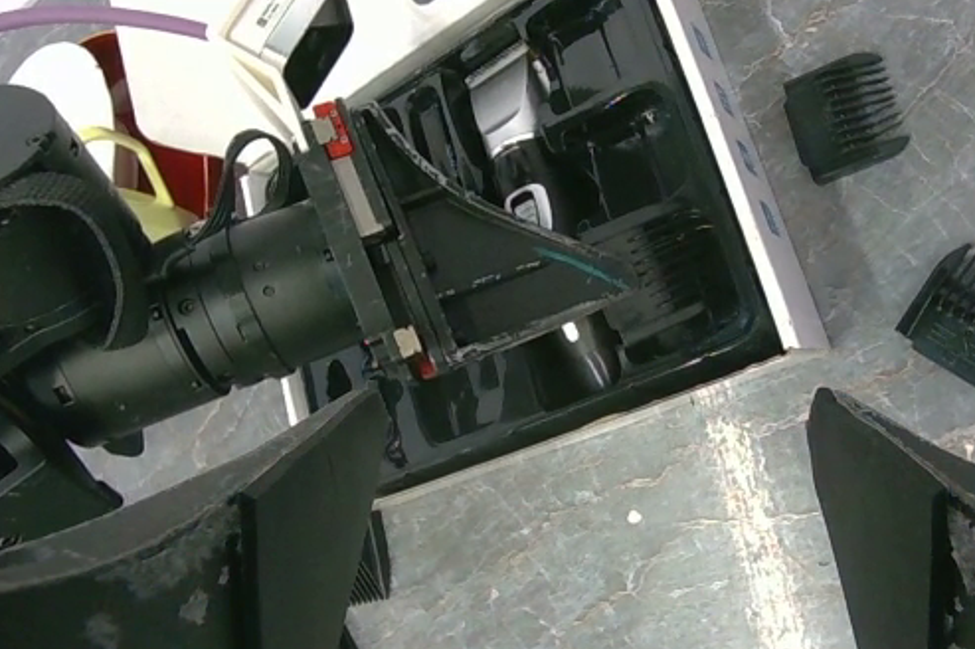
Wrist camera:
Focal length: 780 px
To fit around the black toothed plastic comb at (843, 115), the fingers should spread 4.5 centimetres.
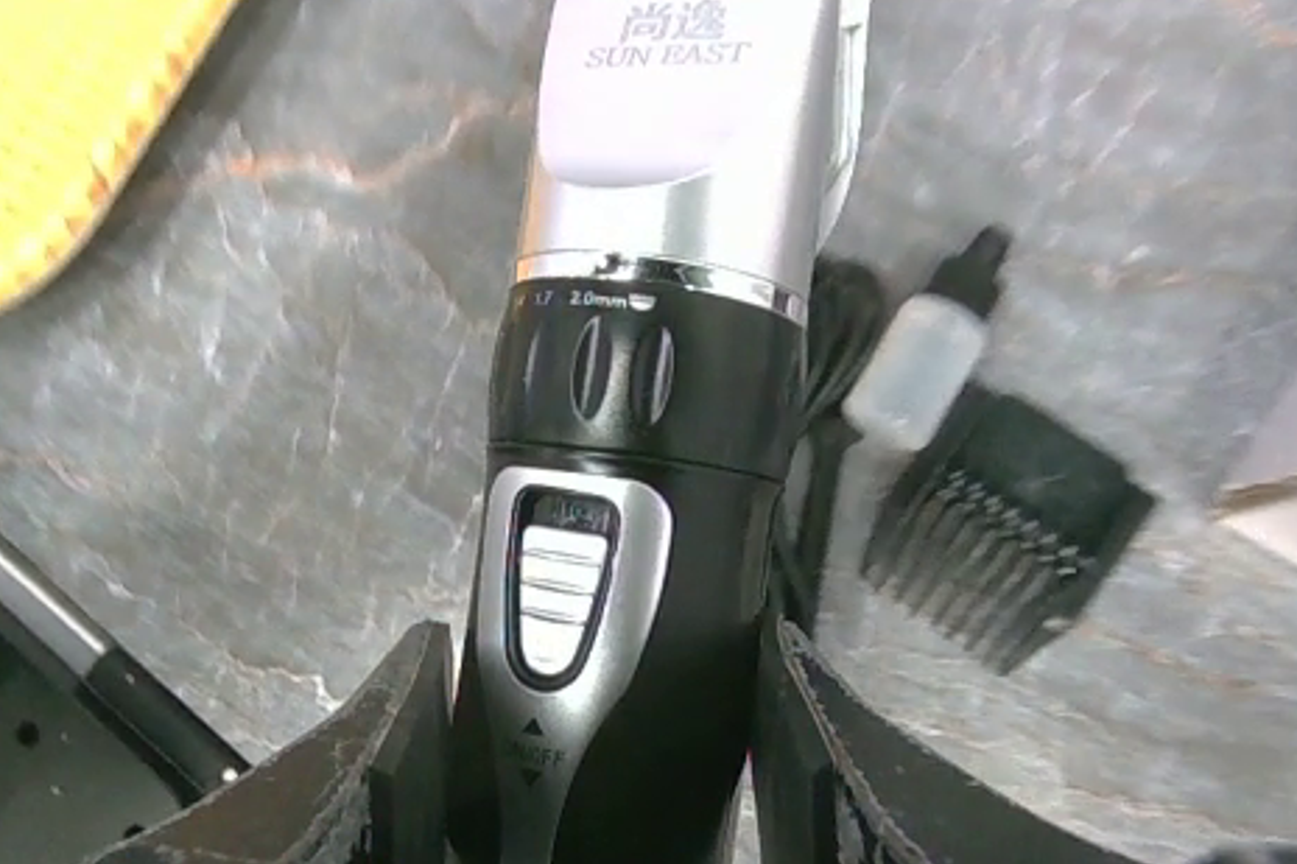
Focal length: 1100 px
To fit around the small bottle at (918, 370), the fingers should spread 2.0 centimetres.
